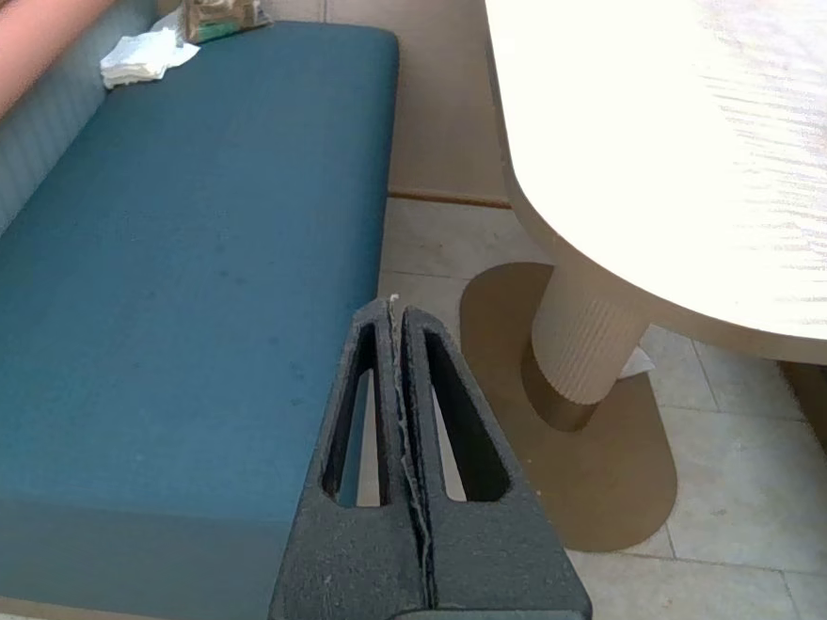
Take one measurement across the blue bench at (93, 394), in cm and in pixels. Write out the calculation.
Actual size ~ 104.5 cm
Endpoints: (21, 613), (209, 44)
Size in pixels = sqrt((209 - 21)**2 + (613 - 44)**2) = 599 px
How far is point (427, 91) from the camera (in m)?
1.45
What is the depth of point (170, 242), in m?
0.80
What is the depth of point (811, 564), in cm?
102.3
